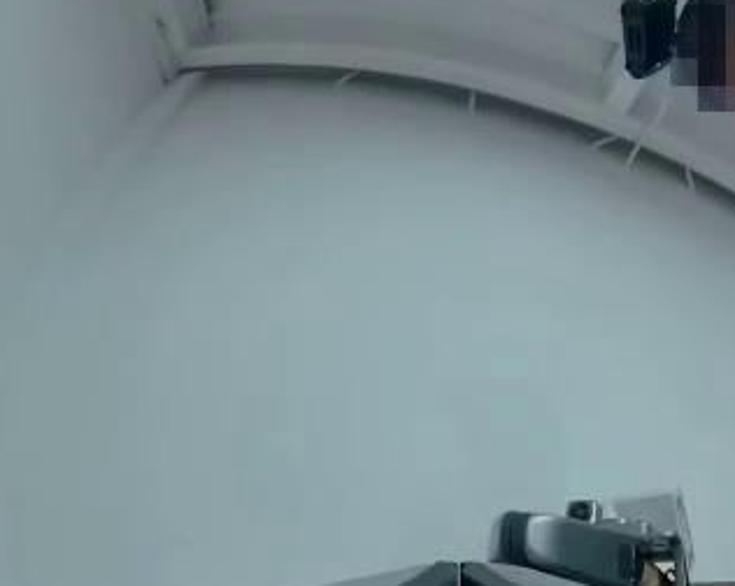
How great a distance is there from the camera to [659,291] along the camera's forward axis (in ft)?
3.300

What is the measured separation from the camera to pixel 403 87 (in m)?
1.604

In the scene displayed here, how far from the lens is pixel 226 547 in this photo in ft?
2.331

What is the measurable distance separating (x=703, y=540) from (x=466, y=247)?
1216 millimetres

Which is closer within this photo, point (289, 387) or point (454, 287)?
point (289, 387)

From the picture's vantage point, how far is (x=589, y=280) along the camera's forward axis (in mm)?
1035

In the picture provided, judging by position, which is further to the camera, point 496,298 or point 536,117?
point 536,117

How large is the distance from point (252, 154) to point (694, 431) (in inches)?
72.94

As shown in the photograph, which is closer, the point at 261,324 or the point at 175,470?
the point at 175,470

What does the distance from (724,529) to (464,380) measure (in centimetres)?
100.7

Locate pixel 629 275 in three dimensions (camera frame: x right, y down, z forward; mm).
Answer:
(902, -112, 1042)

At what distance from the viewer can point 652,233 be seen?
114.4 centimetres

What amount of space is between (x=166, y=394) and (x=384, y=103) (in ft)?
4.529

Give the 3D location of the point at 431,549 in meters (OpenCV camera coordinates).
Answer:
(0.127, 0.600, 0.669)

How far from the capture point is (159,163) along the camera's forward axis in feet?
4.712

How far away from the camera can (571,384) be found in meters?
0.855

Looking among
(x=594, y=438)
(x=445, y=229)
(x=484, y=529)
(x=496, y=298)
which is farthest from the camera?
(x=445, y=229)

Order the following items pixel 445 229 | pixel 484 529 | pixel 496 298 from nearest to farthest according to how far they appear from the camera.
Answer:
pixel 484 529 < pixel 496 298 < pixel 445 229

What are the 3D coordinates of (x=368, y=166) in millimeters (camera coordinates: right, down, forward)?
(-5, -462, 1321)

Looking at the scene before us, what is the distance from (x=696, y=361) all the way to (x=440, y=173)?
3.748 ft

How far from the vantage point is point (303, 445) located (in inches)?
32.72

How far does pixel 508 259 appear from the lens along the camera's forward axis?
1085 millimetres

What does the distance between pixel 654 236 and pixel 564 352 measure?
74.1 centimetres
